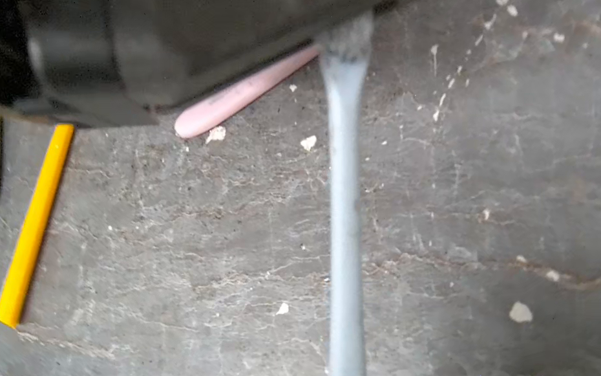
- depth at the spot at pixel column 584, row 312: 142mm
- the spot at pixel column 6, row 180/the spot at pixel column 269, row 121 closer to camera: the spot at pixel column 269, row 121
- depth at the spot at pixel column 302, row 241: 196mm
